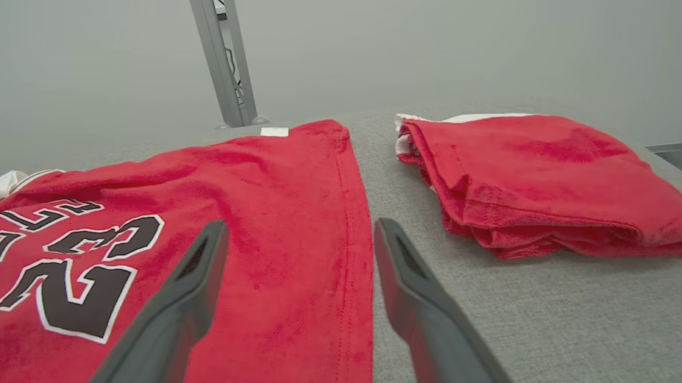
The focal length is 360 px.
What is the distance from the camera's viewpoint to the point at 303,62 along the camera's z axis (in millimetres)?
658

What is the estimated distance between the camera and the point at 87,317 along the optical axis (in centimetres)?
17.0

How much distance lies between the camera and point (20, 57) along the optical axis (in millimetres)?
555

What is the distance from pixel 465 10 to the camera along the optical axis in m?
0.648

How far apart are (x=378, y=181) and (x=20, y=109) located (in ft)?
2.345

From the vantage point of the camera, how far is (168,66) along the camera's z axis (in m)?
0.613

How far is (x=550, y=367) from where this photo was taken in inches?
6.92

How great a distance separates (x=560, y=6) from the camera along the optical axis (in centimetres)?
66.8

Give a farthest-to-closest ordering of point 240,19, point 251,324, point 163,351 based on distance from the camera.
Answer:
point 240,19
point 251,324
point 163,351

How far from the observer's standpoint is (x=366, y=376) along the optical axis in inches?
6.53

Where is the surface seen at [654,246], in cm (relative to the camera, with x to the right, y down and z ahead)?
(17.7, 3.1, 22.1)

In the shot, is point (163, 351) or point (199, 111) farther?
point (199, 111)

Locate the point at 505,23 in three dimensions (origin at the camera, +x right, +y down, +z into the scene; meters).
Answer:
(0.284, -0.293, 0.671)

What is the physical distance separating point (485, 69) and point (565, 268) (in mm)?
583

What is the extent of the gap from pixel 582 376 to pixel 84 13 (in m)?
0.740

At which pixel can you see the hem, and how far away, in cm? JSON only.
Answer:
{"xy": [351, 257], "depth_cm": 21.8}

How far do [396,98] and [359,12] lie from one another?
0.175 m

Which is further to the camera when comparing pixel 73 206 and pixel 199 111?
pixel 199 111
